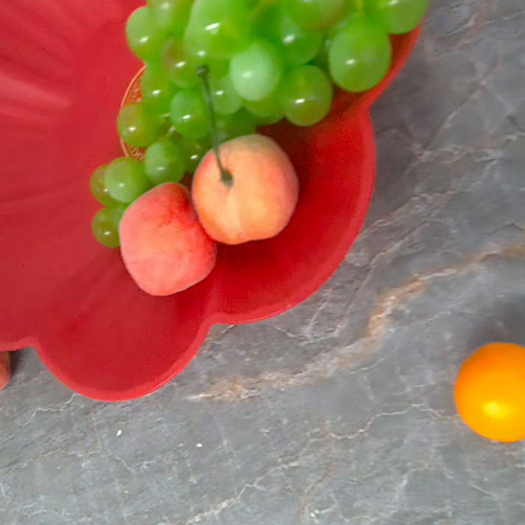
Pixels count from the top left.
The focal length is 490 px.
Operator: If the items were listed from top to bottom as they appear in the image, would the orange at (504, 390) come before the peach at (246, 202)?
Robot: no
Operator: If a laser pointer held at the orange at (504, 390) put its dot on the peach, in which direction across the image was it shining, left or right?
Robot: left
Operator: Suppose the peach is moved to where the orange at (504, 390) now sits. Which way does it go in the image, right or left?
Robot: right
